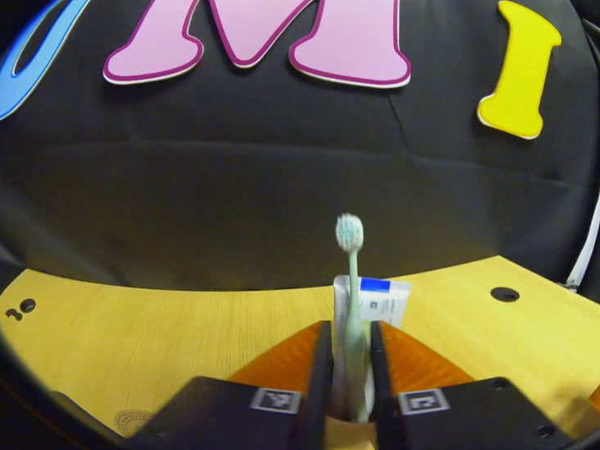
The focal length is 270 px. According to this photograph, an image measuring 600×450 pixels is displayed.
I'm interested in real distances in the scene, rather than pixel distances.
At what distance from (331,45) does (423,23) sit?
0.466 ft

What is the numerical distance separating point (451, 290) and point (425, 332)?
0.129 metres

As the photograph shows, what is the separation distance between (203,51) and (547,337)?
22.57 inches

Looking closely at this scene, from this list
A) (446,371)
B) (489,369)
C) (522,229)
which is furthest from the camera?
(522,229)

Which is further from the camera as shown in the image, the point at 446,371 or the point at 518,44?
the point at 518,44

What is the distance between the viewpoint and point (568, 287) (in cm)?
42.3

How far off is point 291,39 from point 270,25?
0.106 feet

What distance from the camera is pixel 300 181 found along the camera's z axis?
12.05 inches

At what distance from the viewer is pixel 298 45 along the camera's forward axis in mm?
224

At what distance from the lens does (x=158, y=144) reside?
0.256 m

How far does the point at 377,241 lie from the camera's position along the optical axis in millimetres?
370

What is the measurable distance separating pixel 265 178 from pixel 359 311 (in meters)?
0.214

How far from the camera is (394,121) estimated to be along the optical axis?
287 mm

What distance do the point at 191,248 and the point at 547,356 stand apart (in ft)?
1.571

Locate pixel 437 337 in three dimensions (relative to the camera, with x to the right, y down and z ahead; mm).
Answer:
(157, 161, 260)

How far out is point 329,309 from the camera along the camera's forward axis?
0.347m

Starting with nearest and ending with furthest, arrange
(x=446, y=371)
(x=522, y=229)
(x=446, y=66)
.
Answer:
(x=446, y=371) → (x=446, y=66) → (x=522, y=229)

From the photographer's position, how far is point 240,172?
11.62 inches

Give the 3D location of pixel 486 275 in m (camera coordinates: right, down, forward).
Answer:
(0.333, 0.115, 0.386)

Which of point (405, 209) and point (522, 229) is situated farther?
point (522, 229)

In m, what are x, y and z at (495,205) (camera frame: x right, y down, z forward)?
(0.349, -0.034, 0.378)

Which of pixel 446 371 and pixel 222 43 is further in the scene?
pixel 222 43

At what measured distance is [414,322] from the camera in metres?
0.297
